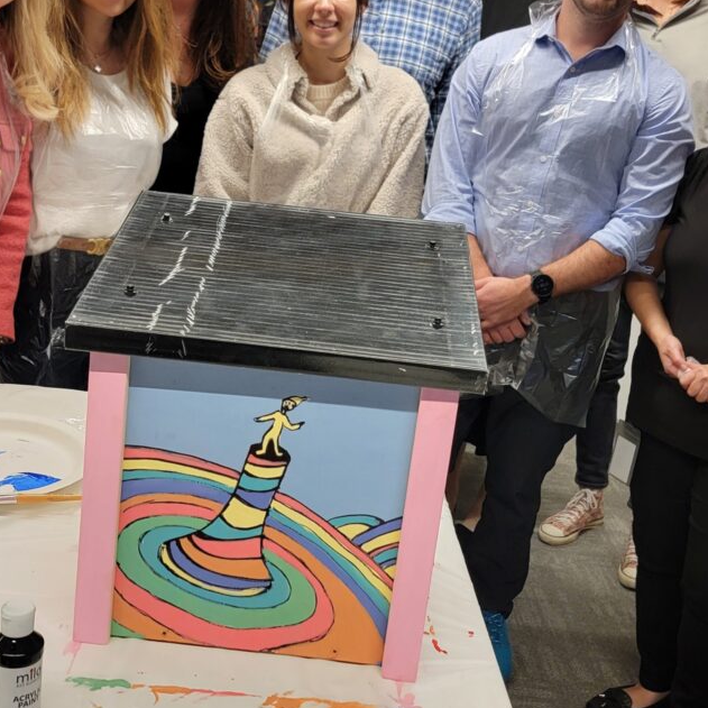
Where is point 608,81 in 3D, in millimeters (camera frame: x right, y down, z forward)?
(469, -502, 1808)

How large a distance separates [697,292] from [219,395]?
1.12m

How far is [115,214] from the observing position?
6.09ft

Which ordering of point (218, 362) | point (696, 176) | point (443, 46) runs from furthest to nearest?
point (443, 46)
point (696, 176)
point (218, 362)

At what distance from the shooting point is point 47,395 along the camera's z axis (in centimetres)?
157

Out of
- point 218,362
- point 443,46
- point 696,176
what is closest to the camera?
point 218,362

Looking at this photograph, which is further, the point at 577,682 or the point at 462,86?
the point at 577,682

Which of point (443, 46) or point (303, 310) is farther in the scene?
point (443, 46)

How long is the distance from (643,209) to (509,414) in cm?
49

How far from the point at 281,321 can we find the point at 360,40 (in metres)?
1.29

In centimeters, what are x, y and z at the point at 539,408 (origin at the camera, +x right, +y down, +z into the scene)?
(37, 11, 198)

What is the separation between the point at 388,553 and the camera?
101 centimetres

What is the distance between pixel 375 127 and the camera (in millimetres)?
1949

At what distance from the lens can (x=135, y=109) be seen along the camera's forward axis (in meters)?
1.85

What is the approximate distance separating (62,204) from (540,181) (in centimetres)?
90

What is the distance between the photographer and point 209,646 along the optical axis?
105 centimetres

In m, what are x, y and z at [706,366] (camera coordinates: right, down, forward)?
(0.63, 0.02, 1.76)

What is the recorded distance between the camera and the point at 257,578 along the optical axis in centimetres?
102

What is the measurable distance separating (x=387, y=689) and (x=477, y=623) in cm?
18

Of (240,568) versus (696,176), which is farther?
(696,176)

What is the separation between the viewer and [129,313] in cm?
92

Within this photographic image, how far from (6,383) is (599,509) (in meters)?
1.96

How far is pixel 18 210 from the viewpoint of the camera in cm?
176
